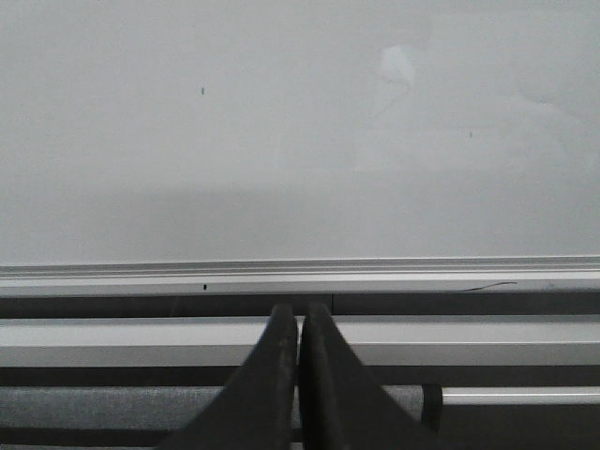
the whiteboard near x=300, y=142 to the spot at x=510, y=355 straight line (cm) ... 16.8
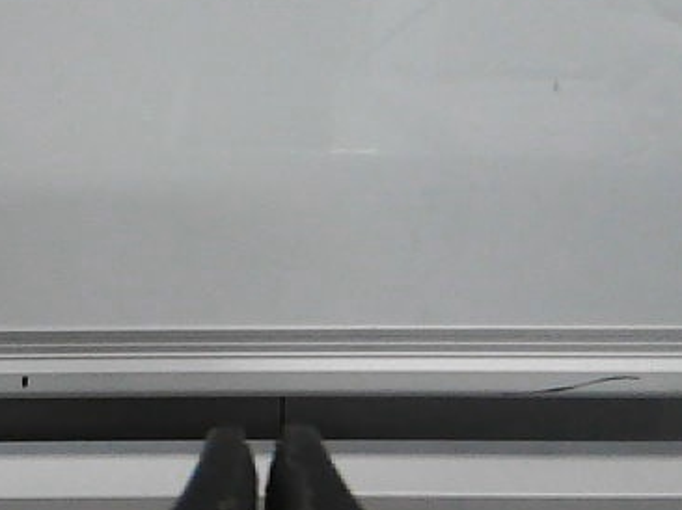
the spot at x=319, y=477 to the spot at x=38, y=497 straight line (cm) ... 24.0
